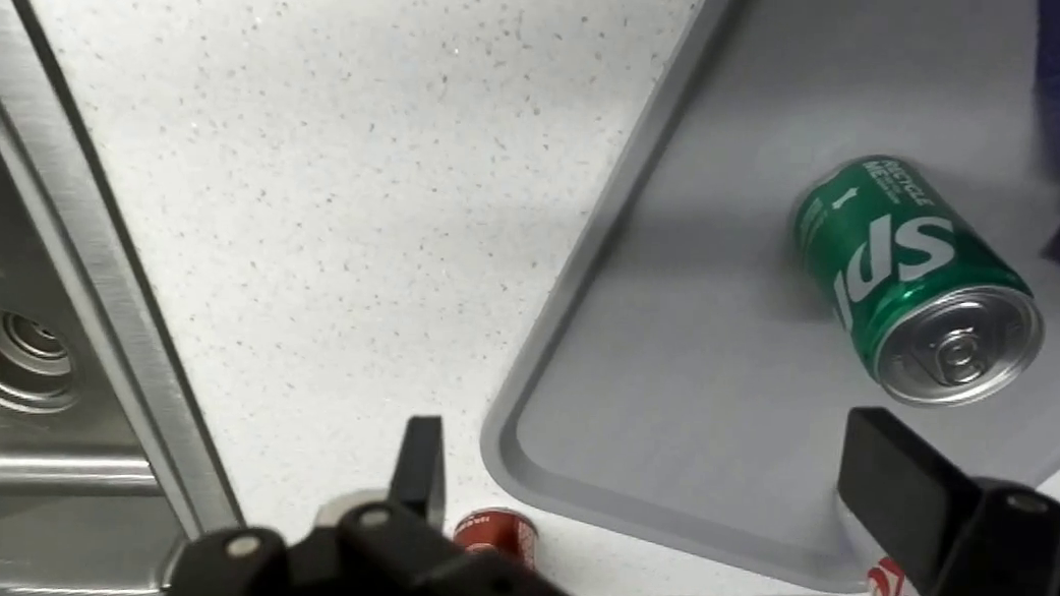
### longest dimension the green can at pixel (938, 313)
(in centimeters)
11.1 centimeters

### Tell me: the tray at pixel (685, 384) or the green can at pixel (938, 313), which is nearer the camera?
the green can

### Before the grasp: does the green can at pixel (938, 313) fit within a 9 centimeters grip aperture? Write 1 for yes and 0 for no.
1

